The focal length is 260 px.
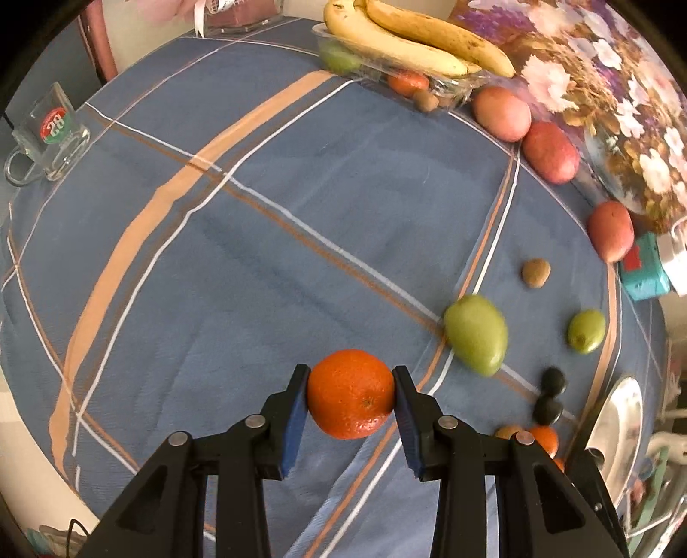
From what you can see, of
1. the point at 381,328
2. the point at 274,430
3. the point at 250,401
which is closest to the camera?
the point at 274,430

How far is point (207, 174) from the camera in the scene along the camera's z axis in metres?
0.159

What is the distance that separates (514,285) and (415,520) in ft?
0.626

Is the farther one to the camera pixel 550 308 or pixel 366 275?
pixel 550 308

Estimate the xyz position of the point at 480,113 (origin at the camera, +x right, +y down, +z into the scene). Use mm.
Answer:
(149, -211, 213)

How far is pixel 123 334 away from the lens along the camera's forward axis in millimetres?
126

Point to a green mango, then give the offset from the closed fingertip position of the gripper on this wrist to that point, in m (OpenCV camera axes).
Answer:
(475, 332), offset (0.073, -0.017, 0.007)

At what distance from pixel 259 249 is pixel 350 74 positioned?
0.736 feet

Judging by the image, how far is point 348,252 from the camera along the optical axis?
6.39 inches

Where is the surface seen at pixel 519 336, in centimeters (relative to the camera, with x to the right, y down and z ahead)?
(13.3, 2.7, 17.1)

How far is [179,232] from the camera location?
14.7cm

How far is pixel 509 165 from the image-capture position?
0.211 m

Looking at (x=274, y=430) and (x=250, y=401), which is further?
(x=250, y=401)

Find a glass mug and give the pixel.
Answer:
(49,137)

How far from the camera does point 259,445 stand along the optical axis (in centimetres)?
6.7

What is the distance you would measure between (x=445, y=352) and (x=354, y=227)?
0.327 feet

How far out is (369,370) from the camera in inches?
3.97

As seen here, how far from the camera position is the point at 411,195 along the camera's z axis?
7.09 inches

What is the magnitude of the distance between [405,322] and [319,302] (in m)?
0.054
